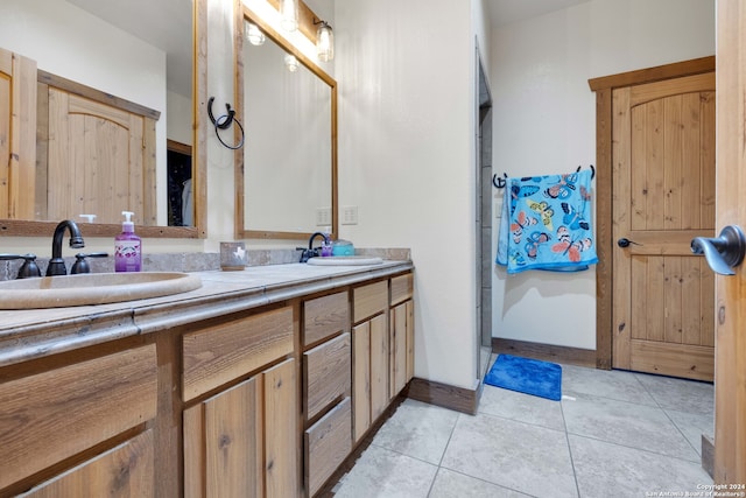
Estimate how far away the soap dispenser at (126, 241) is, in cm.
97.6
